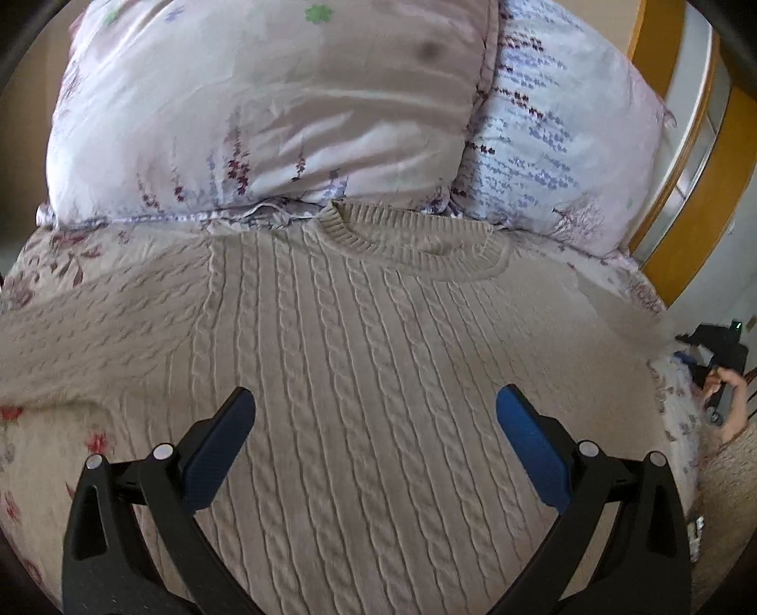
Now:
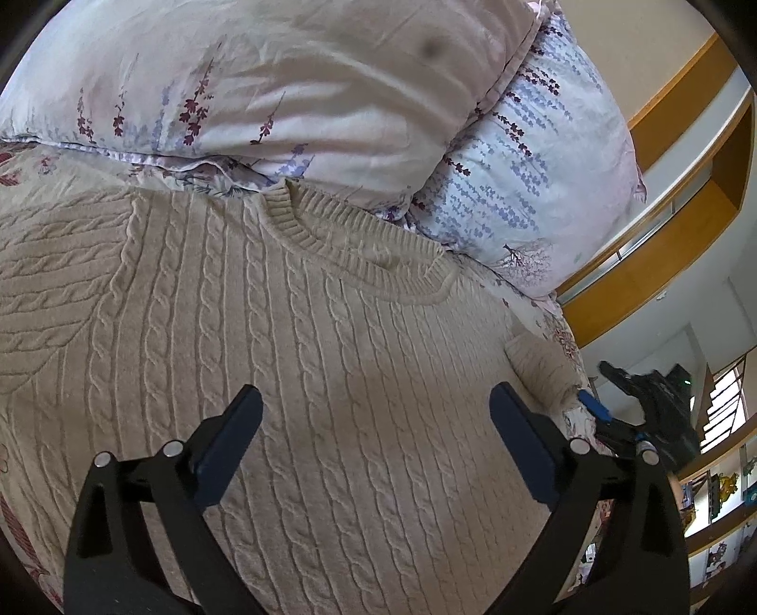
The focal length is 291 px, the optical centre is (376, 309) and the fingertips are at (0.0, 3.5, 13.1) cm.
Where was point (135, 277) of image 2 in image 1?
[223, 298]
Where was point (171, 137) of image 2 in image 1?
[226, 193]
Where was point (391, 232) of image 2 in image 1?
[439, 223]
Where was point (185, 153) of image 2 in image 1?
[242, 202]
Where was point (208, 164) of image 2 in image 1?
[265, 206]
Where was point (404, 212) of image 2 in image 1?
[447, 202]
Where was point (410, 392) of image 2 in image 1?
[474, 353]
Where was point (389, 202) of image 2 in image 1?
[428, 197]
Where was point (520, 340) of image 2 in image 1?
[591, 298]
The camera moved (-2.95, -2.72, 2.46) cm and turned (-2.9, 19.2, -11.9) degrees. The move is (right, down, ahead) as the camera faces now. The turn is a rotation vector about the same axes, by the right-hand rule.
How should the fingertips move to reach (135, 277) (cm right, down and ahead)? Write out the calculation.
Same point in image 1: (223, 298)
Lens distortion: too large to triangulate
Depth by eye ≈ 11.7 cm
Right of the camera ≈ -13.1 cm
Down from the camera ≈ -1.7 cm
From the fingertips = (right, down, depth) − fingertips = (-13.1, -1.7, 11.7) − (0.0, 3.5, 13.1) = (-13.1, -5.2, -1.4) cm
Is that point where the fingertips would close? no
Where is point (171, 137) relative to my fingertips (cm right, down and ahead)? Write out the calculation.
Same point in image 1: (226, 193)
Lens distortion: too large to triangulate
Depth by eye ≈ 14.3 cm
Right of the camera ≈ -14.8 cm
Down from the camera ≈ -12.4 cm
From the fingertips = (right, down, depth) − fingertips = (-14.8, -12.4, 14.3) − (0.0, 3.5, 13.1) = (-14.8, -15.9, 1.2) cm
Is that point where the fingertips would close? no
